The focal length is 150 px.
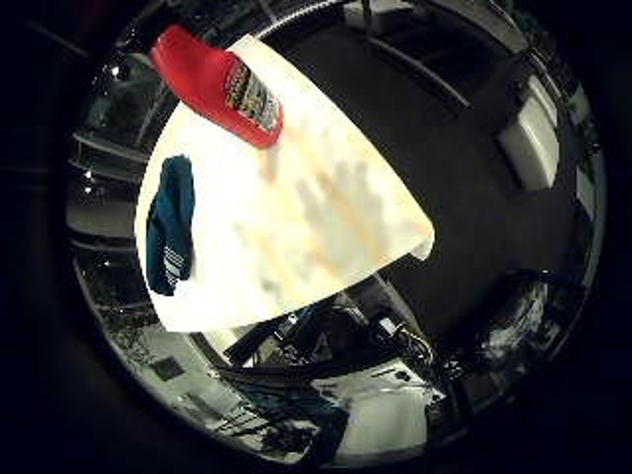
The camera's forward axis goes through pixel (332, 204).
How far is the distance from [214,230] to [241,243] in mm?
85

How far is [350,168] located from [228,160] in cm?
23.8

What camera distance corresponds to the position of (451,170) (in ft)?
2.445

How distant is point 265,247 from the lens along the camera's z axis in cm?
20.5

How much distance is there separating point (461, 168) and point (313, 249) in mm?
997

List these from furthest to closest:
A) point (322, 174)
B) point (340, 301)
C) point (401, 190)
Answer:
point (340, 301), point (322, 174), point (401, 190)

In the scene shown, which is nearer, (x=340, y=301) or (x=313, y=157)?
(x=313, y=157)

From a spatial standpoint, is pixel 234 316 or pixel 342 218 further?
pixel 234 316

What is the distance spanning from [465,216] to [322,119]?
960mm

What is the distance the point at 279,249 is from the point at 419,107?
1.117 metres

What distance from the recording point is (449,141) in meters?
0.760

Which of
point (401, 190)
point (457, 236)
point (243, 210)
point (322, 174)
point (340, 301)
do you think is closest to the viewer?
point (401, 190)

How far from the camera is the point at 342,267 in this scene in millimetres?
179

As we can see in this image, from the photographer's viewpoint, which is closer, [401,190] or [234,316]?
[401,190]

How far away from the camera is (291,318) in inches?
18.91

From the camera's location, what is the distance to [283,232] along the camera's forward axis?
0.659ft

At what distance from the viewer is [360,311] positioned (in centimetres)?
46.2

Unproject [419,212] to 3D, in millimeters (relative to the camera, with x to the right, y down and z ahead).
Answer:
(103, 18, 167)

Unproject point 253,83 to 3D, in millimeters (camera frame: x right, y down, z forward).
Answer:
(-107, -147, 146)

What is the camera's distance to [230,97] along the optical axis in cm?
11.7

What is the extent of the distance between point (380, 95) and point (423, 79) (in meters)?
0.408

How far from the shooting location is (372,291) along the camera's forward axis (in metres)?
0.469

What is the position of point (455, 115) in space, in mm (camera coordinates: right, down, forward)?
(824, -567, 759)
